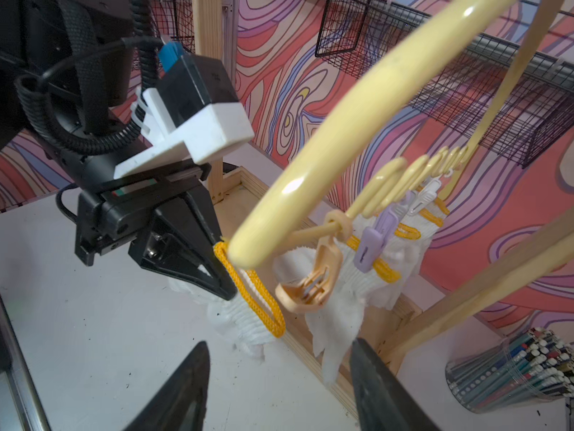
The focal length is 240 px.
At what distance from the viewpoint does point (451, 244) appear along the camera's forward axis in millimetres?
600

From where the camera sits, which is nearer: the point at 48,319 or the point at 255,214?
the point at 255,214

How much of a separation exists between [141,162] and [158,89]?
4.4 centimetres

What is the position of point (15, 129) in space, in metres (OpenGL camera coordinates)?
(-0.203, 0.060, -0.176)

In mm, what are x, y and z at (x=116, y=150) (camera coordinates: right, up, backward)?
(-125, 44, -174)

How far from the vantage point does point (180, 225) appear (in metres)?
0.173

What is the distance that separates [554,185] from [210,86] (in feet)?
1.994

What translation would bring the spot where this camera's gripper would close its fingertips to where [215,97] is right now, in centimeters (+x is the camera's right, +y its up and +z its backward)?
(-3.9, 11.1, -3.8)

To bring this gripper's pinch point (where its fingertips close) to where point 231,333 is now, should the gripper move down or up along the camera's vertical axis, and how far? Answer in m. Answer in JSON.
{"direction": "down", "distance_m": 0.045}

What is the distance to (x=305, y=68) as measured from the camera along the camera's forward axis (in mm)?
668

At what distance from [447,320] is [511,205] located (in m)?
0.333

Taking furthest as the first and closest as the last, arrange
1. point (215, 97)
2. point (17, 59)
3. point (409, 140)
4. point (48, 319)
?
1. point (409, 140)
2. point (48, 319)
3. point (17, 59)
4. point (215, 97)

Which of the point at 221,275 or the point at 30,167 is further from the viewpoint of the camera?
the point at 30,167

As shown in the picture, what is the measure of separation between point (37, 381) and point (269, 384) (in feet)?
1.179

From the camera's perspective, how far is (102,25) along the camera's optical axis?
0.477 feet

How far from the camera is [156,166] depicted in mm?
179

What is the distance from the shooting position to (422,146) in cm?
55.7

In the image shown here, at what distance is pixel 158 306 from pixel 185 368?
458mm

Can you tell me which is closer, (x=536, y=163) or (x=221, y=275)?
(x=221, y=275)

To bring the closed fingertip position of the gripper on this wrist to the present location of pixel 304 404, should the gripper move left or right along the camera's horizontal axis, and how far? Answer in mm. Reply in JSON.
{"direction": "right", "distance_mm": 31}

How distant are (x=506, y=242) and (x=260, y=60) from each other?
0.779 meters

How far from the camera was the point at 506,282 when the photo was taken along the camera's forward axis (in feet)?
0.823

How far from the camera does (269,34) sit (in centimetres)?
69.3

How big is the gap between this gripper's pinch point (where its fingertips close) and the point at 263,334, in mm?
98

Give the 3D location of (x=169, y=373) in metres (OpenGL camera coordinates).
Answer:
(-0.198, -0.248, -0.403)

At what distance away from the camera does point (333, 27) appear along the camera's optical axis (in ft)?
1.877

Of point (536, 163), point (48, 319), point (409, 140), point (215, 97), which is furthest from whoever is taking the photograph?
point (409, 140)
